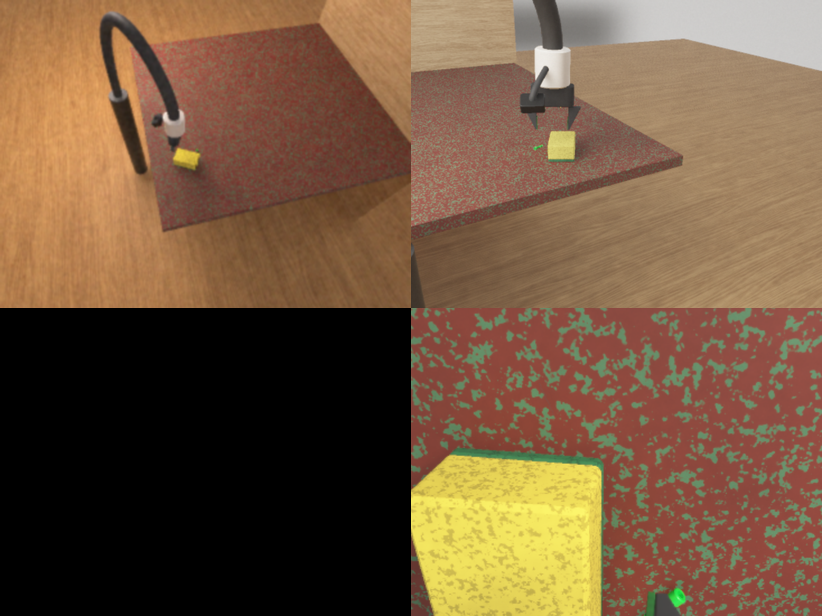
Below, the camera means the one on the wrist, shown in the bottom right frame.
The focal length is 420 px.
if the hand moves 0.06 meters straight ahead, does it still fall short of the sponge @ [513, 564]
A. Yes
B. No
B. No
